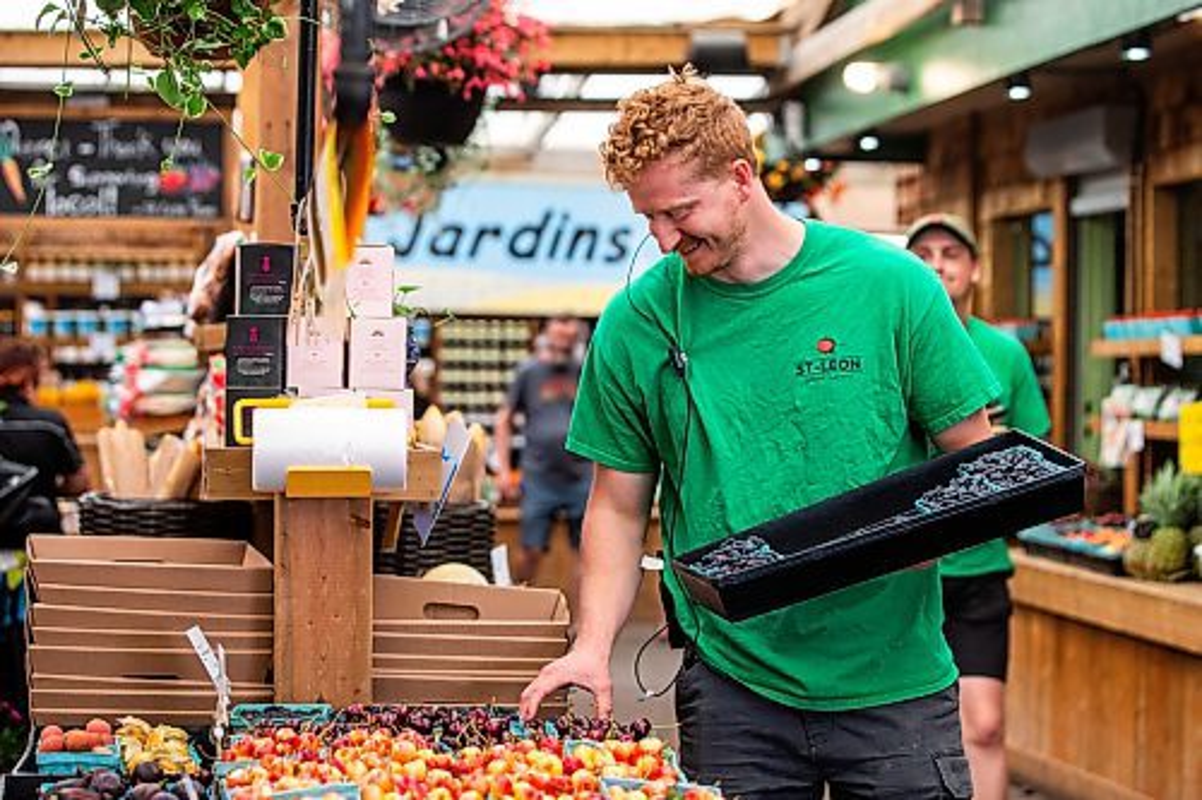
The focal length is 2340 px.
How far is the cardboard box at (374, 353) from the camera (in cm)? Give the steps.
Opposite edges: (377, 317), (377, 390)
True size ≈ 14.3 cm
Size in the image = 390 - 317 = 73 px
Depth = focal length · true size / size in the image = 2340 · 14.3 / 73 = 458.4 cm
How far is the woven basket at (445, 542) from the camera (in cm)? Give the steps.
Opposite edges: (373, 538), (496, 542)
True size ≈ 31.9 cm
Size in the image = √((496 - 373)² + (542 - 538)²) = 123 px
Depth = focal length · true size / size in the image = 2340 · 31.9 / 123 = 606.9 cm
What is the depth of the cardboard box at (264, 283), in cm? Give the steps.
Opposite edges: (264, 242), (264, 315)
True size ≈ 15.0 cm
Size in the image = 315 - 242 = 73 px
Depth = focal length · true size / size in the image = 2340 · 15.0 / 73 = 480.8 cm
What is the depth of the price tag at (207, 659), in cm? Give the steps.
Opposite edges: (194, 625), (230, 692)
True size ≈ 13.1 cm
Size in the image = √((230 - 194)² + (692 - 625)²) = 76 px
Depth = focal length · true size / size in the image = 2340 · 13.1 / 76 = 403.3 cm
